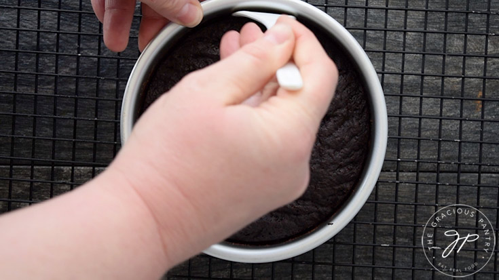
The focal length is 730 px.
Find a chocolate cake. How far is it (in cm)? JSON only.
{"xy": [328, 146], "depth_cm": 48.6}
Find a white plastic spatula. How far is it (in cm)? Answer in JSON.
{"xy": [288, 70], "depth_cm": 38.1}
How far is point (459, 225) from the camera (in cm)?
59.6
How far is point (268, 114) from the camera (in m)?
0.364
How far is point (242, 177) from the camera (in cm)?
36.5
